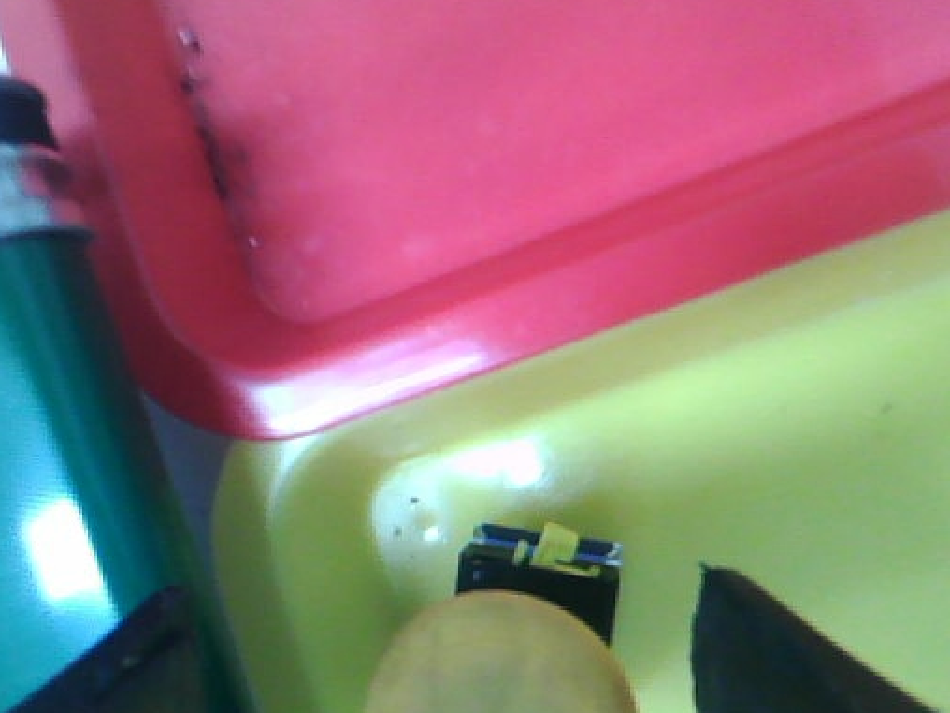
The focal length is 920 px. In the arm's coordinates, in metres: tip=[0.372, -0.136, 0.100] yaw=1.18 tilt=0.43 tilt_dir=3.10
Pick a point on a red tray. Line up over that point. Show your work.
Red tray: pixel (403, 182)
Going straight down, the gripper lands at: (469, 638)
Error right in the image ≈ -0.022 m
Error up in the image ≈ 0.083 m
Image right, in the arm's axes = (cos(yaw), sin(yaw)) = (cos(1.18), sin(1.18)) = (0.381, 0.925)
Image up, in the arm's axes = (-sin(yaw), cos(yaw)) = (-0.925, 0.381)
Move = error right × image right + error up × image up = -0.022 × (0.381, 0.925) + 0.083 × (-0.925, 0.381) = (-0.085, 0.011) m
Target = tip + move = (0.372, -0.136) + (-0.085, 0.011) = (0.287, -0.125) m
Length of the move = √((-0.085)² + 0.011²) = 0.086 m
Lined up to begin with (within 0.02 m)? 0.086 ≥ 0.02, so no
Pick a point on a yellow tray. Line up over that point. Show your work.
Yellow tray: pixel (820, 429)
Going straight down, the gripper lands at: (469, 638)
Error right in the image ≈ 0.062 m
Error up in the image ≈ 0.028 m
Image right, in the arm's axes = (cos(yaw), sin(yaw)) = (cos(1.18), sin(1.18)) = (0.381, 0.925)
Image up, in the arm's axes = (-sin(yaw), cos(yaw)) = (-0.925, 0.381)
Move = error right × image right + error up × image up = 0.062 × (0.381, 0.925) + 0.028 × (-0.925, 0.381) = (-0.002, 0.068) m
Target = tip + move = (0.372, -0.136) + (-0.002, 0.068) = (0.370, -0.068) m
Length of the move = √((-0.002)² + 0.068²) = 0.068 m
Lined up to begin with (within 0.02 m)? 0.068 ≥ 0.02, so no
